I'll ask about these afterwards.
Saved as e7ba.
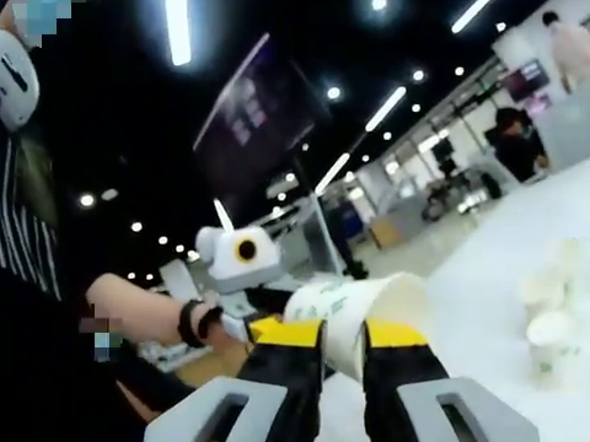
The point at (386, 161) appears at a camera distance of 5.26 m.
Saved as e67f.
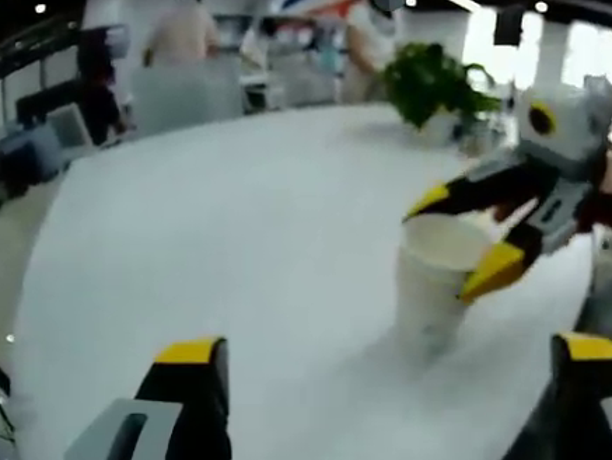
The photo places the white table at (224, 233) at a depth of 0.44 m.
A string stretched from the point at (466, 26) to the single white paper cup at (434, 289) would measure 6.57 m.
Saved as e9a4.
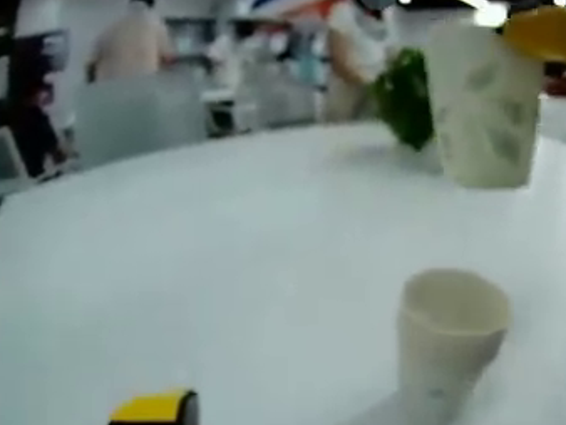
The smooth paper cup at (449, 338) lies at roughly 0.17 m from the camera.
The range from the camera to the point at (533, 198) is 0.67 m.
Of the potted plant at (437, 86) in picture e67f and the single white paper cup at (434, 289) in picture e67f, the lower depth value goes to the single white paper cup.
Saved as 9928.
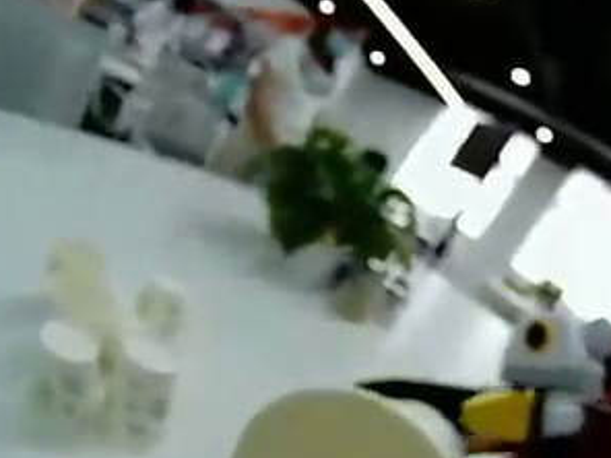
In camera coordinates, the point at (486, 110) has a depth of 5.10 m.
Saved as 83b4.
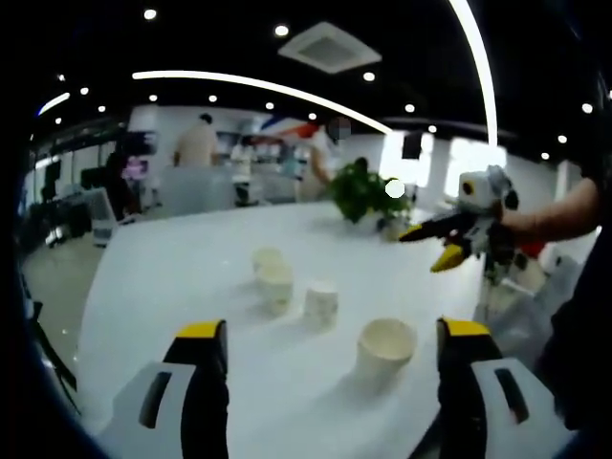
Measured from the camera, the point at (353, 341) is 0.33 m away.
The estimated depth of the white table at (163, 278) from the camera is 0.38 m.
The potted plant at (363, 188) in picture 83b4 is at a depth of 0.79 m.
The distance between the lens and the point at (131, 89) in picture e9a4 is 1.04 m.
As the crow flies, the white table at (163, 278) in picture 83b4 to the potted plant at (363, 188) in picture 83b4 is 0.75 m.
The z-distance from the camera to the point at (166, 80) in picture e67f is 0.95 m.
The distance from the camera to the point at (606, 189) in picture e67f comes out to 0.14 m.
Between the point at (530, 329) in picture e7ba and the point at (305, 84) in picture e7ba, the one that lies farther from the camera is the point at (305, 84) in picture e7ba.
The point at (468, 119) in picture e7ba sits 4.30 m from the camera.
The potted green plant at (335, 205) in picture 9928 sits 0.83 m from the camera.
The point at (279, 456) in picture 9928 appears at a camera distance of 0.12 m.
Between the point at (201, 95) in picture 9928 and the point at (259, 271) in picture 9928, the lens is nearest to the point at (259, 271) in picture 9928.
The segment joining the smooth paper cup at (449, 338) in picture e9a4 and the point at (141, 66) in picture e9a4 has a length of 2.42 m.
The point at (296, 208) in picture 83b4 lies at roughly 1.28 m from the camera.
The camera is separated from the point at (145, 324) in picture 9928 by 0.42 m.
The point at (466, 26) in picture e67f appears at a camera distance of 4.32 m.
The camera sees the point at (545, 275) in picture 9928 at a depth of 4.49 m.
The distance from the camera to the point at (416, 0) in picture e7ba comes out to 2.11 m.
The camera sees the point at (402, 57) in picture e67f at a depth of 0.73 m.
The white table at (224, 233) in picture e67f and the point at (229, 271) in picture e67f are 0.09 m apart.
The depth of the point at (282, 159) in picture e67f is 0.70 m.
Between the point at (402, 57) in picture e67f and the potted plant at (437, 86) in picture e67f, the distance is 0.16 m.
